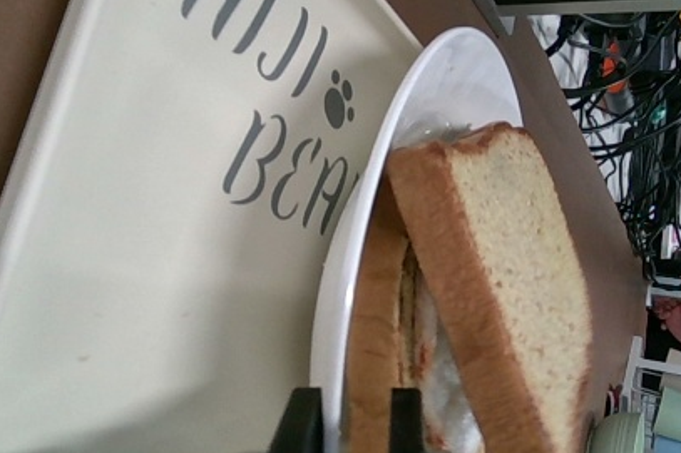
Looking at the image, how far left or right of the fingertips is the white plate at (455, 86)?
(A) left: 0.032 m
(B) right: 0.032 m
B
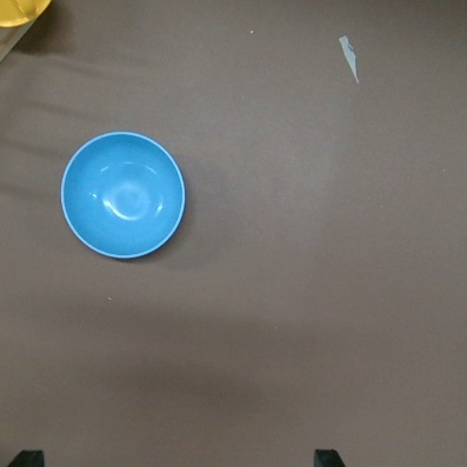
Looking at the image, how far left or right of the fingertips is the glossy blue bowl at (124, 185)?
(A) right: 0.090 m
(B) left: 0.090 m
B
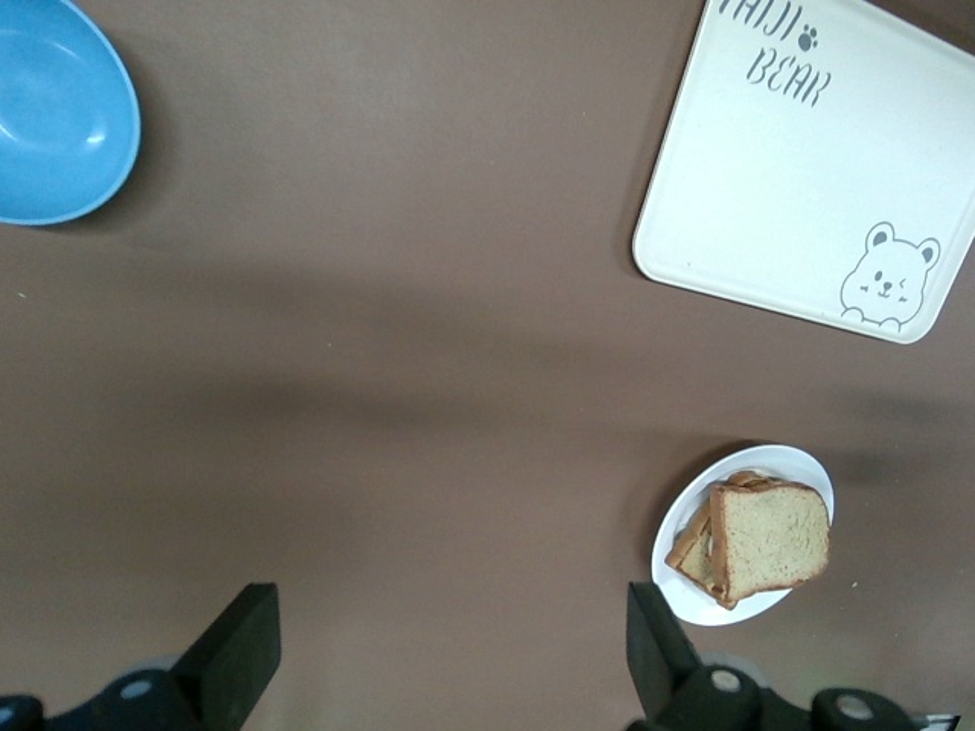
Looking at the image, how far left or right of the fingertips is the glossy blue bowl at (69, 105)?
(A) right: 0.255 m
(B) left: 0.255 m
B
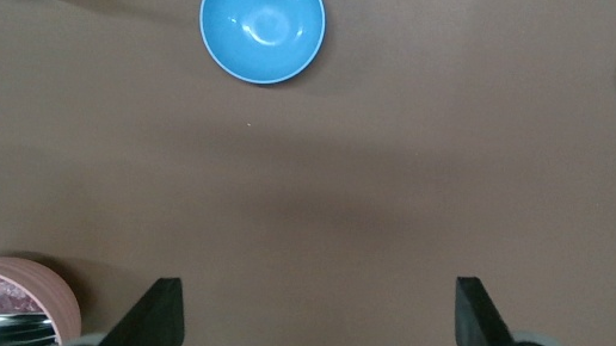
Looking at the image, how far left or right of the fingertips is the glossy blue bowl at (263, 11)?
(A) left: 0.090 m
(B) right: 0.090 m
A
